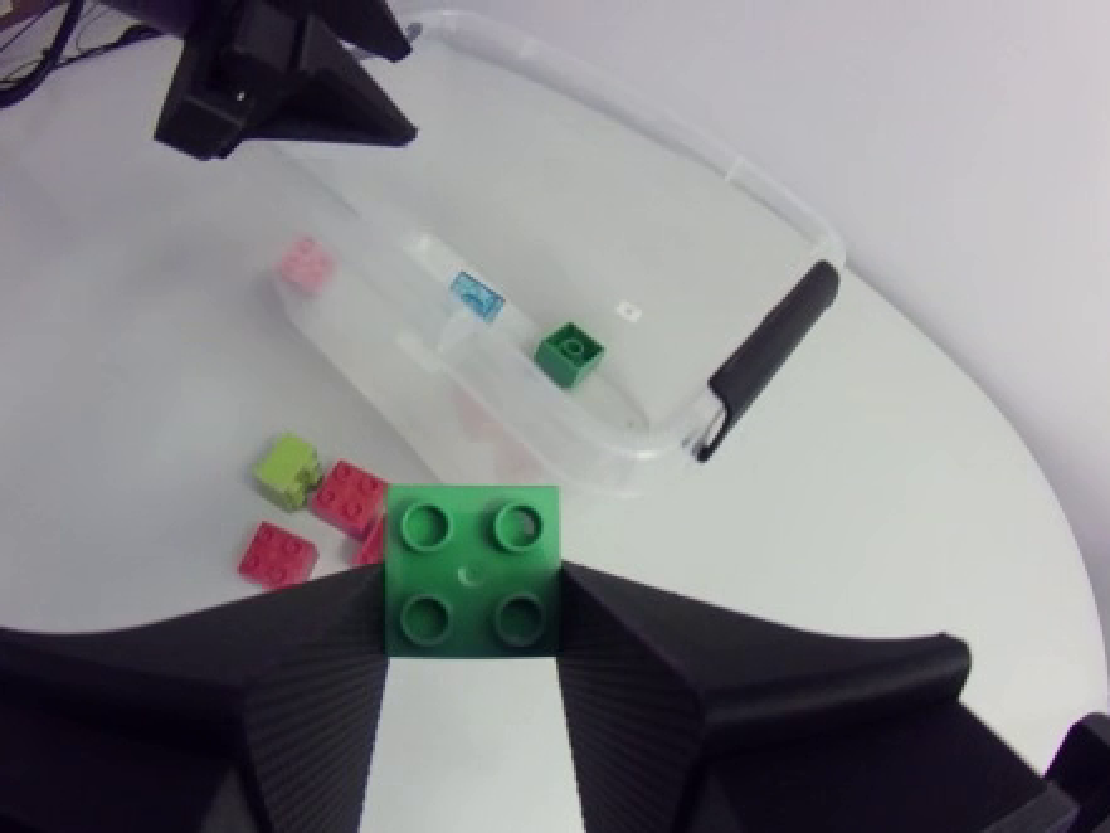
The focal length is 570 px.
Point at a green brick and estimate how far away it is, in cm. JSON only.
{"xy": [471, 537], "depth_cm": 9.7}
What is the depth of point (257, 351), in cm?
35.8
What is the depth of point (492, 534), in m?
0.097
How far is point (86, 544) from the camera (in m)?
0.277
